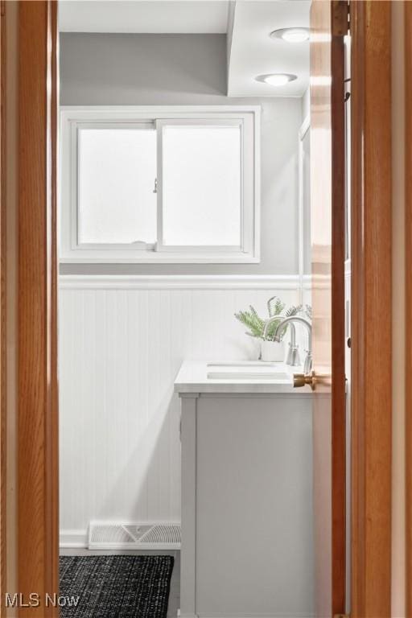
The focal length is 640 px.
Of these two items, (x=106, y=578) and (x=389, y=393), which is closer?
(x=389, y=393)

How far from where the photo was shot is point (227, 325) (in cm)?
336

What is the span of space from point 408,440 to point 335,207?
21.7 inches

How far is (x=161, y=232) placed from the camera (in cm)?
338

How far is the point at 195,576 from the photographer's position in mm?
2252

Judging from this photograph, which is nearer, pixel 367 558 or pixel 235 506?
pixel 367 558

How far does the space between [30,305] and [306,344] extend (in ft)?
6.35

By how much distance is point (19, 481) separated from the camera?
4.70 ft

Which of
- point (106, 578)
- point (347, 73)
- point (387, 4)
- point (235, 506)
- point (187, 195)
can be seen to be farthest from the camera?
point (187, 195)

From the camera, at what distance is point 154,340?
3.34m

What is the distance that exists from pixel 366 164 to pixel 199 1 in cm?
195

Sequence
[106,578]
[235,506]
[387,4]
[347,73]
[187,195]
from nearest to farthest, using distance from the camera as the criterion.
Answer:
[387,4], [347,73], [235,506], [106,578], [187,195]

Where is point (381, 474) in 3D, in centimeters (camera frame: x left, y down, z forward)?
(-39, 36, 142)

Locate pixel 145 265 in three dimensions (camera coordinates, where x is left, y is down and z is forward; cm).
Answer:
(32, -23, 337)

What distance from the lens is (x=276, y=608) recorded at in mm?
2275

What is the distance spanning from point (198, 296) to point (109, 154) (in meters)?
0.90

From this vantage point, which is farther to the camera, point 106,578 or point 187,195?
point 187,195

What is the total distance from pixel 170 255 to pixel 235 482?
1448 mm

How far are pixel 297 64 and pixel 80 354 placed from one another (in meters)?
1.76

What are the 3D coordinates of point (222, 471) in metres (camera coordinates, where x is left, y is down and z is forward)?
(-0.06, 0.57, 2.26)

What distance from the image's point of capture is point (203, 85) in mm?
3350

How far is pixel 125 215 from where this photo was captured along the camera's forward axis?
135 inches

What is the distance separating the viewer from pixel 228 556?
7.39 feet
